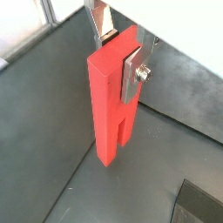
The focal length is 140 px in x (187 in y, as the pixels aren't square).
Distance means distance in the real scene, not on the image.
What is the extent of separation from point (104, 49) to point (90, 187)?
0.24m

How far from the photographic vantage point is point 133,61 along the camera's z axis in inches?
4.50

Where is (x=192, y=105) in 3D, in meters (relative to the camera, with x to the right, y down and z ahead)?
(0.209, -0.012, 0.337)

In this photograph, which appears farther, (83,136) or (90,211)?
(83,136)

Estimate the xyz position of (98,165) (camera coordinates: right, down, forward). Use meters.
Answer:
(-0.024, 0.095, 0.323)

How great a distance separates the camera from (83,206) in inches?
11.08

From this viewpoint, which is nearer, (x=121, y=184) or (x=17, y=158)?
(x=17, y=158)

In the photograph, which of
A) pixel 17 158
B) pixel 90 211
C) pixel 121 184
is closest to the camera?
pixel 17 158

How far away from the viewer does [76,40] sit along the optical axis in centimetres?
34.4

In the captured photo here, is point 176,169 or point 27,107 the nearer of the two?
point 27,107

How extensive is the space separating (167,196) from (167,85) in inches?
8.06

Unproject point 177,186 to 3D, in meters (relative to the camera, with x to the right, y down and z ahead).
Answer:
(0.145, 0.117, 0.286)

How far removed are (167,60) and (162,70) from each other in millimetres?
24

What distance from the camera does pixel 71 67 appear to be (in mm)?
331

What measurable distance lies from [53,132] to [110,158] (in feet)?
0.45

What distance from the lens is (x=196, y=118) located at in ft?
1.09

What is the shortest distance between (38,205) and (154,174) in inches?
9.67

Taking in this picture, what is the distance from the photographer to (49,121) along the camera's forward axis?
29.0cm

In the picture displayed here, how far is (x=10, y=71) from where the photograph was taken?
0.855 feet

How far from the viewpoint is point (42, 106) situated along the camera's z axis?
11.23 inches

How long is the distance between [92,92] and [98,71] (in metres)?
0.03

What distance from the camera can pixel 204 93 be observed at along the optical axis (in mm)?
327

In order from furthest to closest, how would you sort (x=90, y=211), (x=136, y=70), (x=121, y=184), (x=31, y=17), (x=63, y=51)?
(x=31, y=17)
(x=63, y=51)
(x=121, y=184)
(x=90, y=211)
(x=136, y=70)
